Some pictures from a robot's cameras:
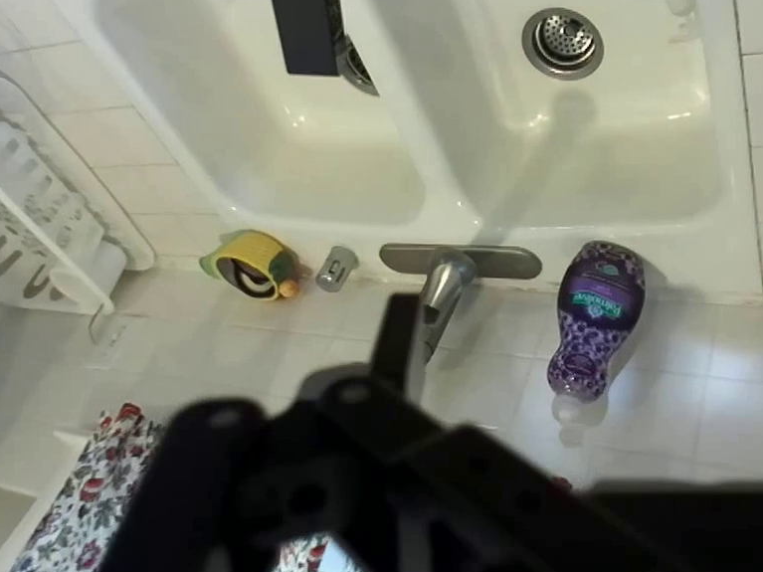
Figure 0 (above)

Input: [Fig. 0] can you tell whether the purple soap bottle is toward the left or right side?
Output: right
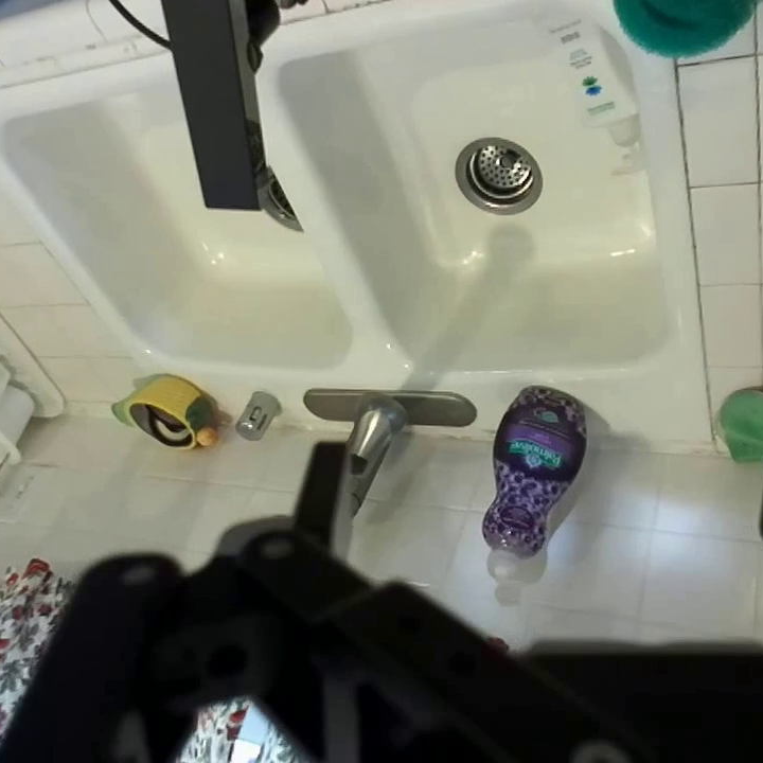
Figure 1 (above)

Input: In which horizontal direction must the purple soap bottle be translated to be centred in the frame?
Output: left
